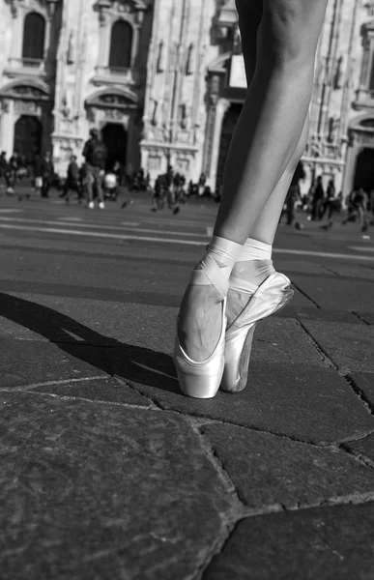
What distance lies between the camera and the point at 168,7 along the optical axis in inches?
1105

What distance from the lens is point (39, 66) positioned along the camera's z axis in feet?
96.6

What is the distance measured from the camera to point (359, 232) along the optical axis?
13656 millimetres

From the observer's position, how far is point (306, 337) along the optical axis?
2189 millimetres

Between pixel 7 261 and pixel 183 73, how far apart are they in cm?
2628

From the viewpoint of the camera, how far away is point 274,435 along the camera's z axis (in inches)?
48.6

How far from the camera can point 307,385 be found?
5.27 ft

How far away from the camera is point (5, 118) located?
98.0ft

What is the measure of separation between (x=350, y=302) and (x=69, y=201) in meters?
13.7

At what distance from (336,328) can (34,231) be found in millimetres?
3925

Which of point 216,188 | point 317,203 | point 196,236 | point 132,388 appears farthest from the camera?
point 216,188

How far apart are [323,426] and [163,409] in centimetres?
30

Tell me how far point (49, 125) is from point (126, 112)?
3.30 metres

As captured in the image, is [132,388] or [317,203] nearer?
[132,388]

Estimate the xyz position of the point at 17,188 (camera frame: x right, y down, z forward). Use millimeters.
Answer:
(-5770, -3478, 24219)

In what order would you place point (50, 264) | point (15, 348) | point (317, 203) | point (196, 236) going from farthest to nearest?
1. point (317, 203)
2. point (196, 236)
3. point (50, 264)
4. point (15, 348)

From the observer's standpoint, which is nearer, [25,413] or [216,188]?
[25,413]

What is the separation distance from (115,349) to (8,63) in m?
30.2

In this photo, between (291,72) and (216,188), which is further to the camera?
(216,188)

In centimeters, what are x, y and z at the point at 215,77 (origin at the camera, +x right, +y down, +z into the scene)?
(118, -860, 2878)

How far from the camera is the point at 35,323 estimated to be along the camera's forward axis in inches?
81.2

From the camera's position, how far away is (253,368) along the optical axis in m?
1.74

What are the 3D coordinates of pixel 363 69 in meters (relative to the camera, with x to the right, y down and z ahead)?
(7.25, -9.05, 29.09)
